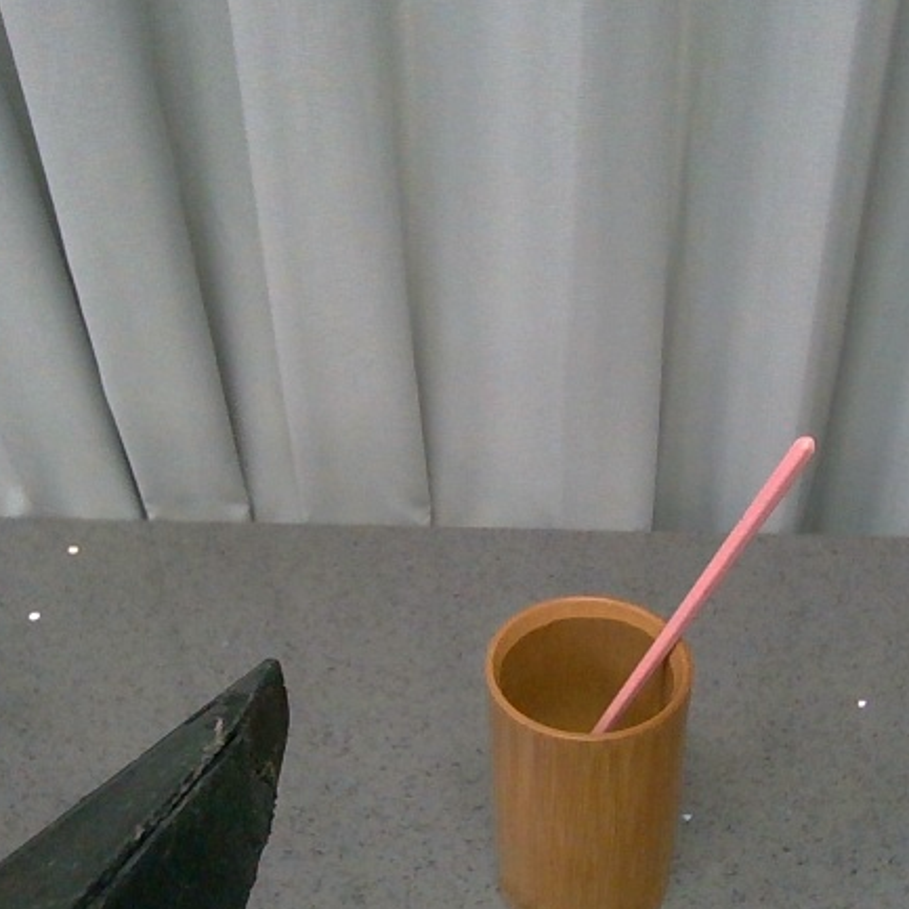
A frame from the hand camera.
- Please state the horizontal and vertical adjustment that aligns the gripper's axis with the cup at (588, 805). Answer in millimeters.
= right: 8, down: 187
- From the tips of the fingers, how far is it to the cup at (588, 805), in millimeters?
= 231
